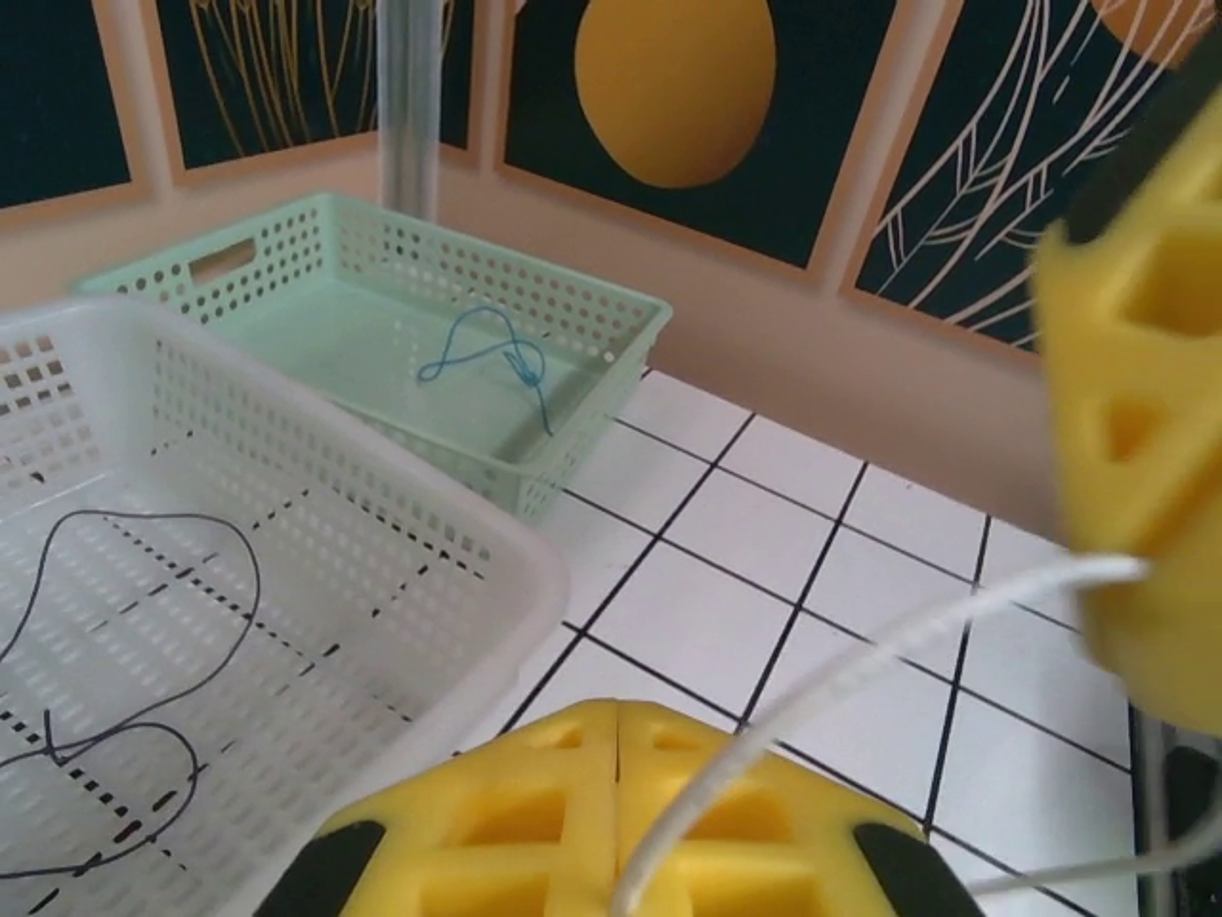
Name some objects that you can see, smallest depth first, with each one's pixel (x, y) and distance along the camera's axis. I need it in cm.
white plastic basket: [398, 602], 38.7 cm
blue wire: [512, 348], 64.8 cm
green plastic basket: [344, 297], 67.6 cm

